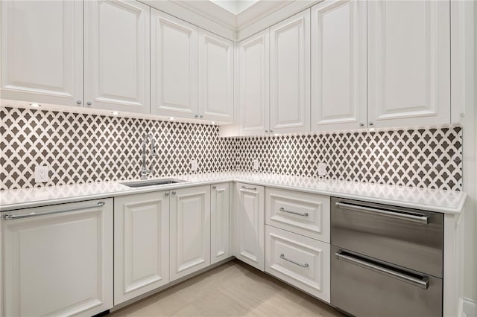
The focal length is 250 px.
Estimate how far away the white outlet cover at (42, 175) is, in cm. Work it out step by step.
Edges: (41, 165), (41, 182)
Real size ≈ 13.4 cm
Apparent size = 182 − 165 = 17 px
Depth = focal length × real size ÷ apparent size = 250 × 13.4 ÷ 17 = 197.1 cm
